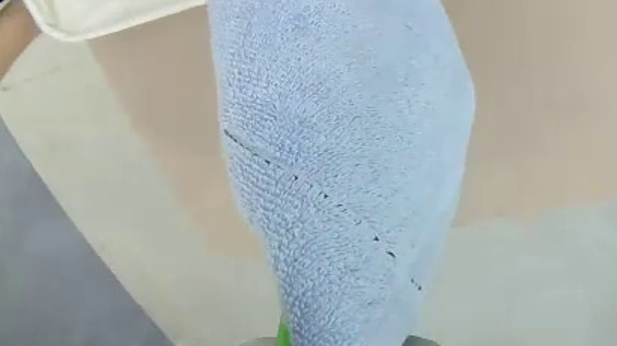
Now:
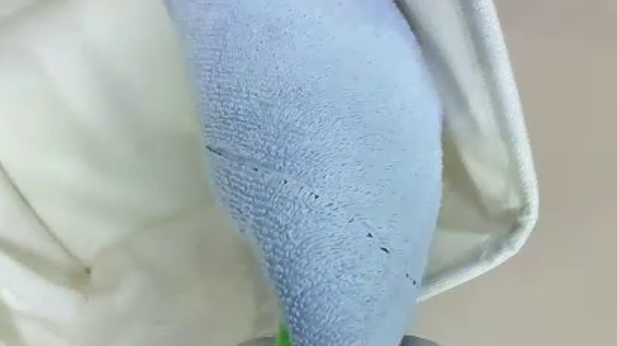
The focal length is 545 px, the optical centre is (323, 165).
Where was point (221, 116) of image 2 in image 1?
moved
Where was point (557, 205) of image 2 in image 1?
[508, 9]
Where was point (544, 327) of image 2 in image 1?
[491, 136]
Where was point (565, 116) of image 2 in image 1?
out of view
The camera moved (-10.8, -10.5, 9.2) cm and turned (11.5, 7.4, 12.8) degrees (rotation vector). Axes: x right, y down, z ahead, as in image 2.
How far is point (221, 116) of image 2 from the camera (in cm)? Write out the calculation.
Match in image 1: it moved, so can't triangulate
Depth by eye ≈ 13.7 cm
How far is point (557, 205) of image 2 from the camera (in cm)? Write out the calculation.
Match in image 1: (508, 9)
Lens distortion: too large to triangulate
Depth by eye ≈ 41.5 cm
